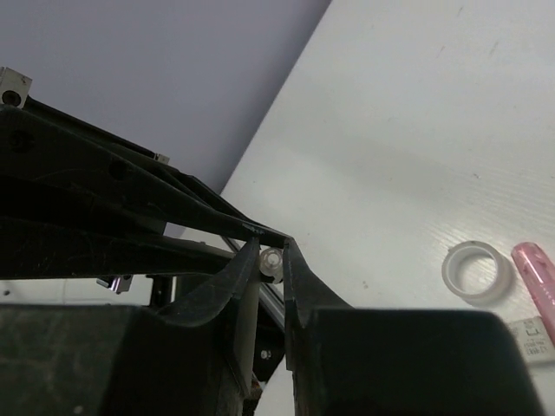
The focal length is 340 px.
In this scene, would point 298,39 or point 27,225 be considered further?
point 298,39

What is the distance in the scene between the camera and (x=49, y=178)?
4.61 inches

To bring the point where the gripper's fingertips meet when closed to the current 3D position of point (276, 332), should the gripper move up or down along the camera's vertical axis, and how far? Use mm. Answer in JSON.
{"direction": "down", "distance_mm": 144}

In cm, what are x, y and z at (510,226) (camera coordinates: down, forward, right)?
(1.8, 29.6, 19.8)

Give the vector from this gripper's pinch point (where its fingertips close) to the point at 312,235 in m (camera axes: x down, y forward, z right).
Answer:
(0.021, 0.314, 0.043)

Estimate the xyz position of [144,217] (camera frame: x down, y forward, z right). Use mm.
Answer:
(5, 148, -62)

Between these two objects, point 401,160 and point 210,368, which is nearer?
point 210,368

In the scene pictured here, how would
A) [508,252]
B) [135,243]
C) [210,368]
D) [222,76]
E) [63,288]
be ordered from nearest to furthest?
[210,368]
[135,243]
[508,252]
[63,288]
[222,76]

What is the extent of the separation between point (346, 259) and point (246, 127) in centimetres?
40.1

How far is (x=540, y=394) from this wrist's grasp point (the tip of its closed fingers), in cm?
24.2

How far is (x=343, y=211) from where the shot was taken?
1.441ft

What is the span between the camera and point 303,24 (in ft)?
2.246

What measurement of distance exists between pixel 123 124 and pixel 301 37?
38.7 cm

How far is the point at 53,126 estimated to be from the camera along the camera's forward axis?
0.117m

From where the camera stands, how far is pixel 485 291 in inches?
11.02

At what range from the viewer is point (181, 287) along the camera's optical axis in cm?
40.0

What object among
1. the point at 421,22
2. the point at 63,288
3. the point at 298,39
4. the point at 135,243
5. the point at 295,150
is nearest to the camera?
the point at 135,243

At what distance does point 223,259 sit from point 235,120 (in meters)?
0.575

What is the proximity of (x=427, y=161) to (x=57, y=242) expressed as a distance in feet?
1.169

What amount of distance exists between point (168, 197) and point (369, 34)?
50.6 cm

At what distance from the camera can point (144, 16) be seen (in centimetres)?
54.1

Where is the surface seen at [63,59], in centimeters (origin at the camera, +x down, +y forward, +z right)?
(-22.1, 50.8, -33.4)

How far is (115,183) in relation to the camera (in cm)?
13.0

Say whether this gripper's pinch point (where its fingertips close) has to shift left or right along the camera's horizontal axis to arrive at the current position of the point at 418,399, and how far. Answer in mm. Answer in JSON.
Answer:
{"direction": "right", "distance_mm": 17}

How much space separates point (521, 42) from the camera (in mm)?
348

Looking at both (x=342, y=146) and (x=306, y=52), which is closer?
(x=342, y=146)

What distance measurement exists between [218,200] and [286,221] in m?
0.331
